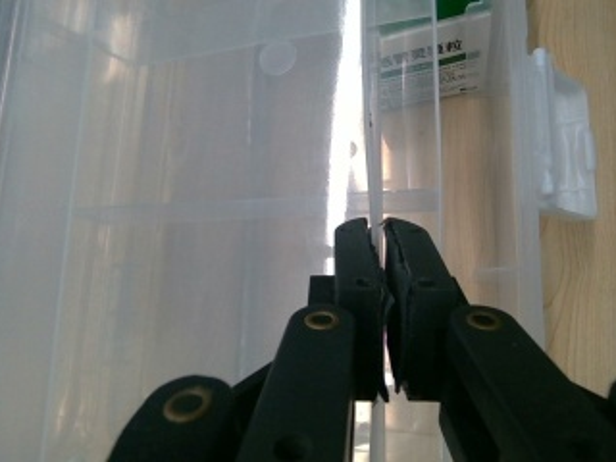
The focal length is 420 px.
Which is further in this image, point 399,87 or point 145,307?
point 399,87

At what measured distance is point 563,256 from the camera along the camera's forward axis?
0.765 ft

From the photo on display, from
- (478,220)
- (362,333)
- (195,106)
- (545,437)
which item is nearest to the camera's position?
(545,437)

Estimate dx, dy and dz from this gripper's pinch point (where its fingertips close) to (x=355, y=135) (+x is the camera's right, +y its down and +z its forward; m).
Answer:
(0.004, -0.048, 0.070)

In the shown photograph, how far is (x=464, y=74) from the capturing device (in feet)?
0.797

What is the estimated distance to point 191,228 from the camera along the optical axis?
210mm

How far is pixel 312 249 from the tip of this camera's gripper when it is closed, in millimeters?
73

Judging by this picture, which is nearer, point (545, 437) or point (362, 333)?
point (545, 437)

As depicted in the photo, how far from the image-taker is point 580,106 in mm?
191

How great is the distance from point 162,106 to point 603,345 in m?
0.273

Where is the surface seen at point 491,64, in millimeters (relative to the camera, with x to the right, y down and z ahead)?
(106, -96, 234)

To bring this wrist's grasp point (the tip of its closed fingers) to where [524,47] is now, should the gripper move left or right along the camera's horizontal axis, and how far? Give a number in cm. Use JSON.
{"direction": "right", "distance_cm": 7.5}

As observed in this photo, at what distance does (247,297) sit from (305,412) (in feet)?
0.467

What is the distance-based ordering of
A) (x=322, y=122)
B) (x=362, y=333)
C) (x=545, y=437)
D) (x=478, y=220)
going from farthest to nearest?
(x=478, y=220) → (x=322, y=122) → (x=362, y=333) → (x=545, y=437)

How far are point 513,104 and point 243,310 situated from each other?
0.488ft

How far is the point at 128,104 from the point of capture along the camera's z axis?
23.6cm

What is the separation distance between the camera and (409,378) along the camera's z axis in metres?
0.081

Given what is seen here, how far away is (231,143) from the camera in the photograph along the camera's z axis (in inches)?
8.07

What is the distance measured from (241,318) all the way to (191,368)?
37 millimetres

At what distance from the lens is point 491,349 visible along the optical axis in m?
0.063

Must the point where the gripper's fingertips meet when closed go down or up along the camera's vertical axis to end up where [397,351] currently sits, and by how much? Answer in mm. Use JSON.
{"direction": "down", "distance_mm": 18}

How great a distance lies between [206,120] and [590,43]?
9.27 inches

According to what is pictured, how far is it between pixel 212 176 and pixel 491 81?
0.178 meters

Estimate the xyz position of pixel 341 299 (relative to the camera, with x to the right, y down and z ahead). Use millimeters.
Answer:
(7, 13, 81)

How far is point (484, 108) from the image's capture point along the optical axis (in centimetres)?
26.4

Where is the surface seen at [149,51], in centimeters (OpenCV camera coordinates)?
(-8.7, -10.0, 23.4)

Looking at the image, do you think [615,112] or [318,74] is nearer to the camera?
[318,74]
